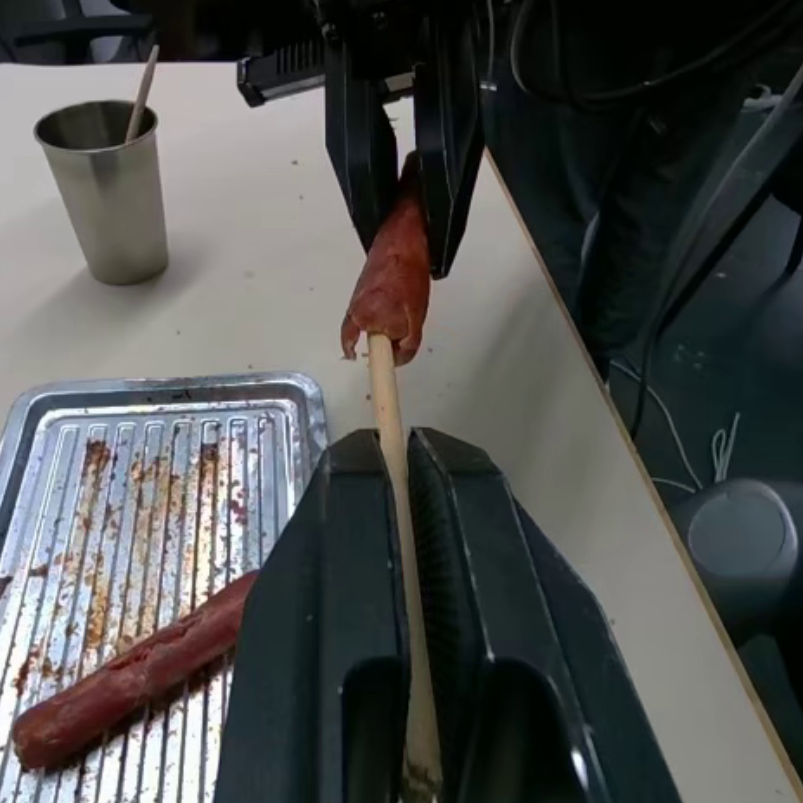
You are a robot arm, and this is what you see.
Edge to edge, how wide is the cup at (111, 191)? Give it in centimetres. It measures about 5.1cm.
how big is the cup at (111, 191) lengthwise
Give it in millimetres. Roughly 99mm.
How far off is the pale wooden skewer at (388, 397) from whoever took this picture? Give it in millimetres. 110mm or so.
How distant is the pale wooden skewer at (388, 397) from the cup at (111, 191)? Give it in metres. roughly 0.298m
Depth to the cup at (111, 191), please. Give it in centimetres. I'd estimate 35.5cm.
